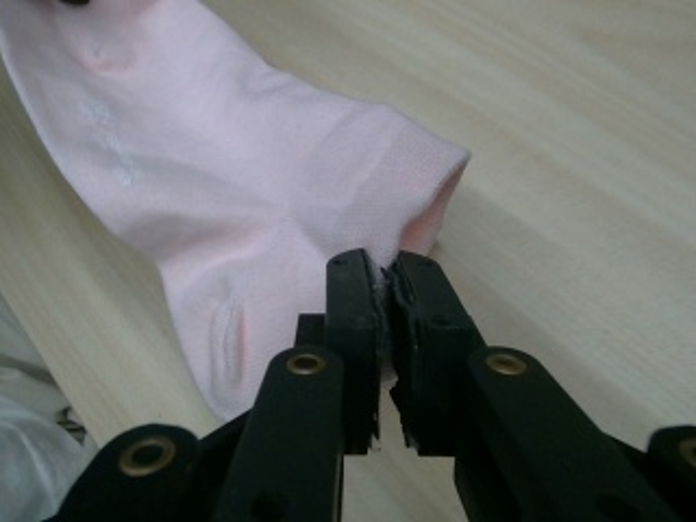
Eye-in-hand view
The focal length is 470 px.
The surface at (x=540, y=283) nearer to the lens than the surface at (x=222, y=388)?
Nope
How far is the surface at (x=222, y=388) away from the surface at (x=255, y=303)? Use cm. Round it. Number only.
2
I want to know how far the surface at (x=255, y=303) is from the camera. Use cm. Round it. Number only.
11
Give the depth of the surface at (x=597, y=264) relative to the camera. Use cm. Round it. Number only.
16
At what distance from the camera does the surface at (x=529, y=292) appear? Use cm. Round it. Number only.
16
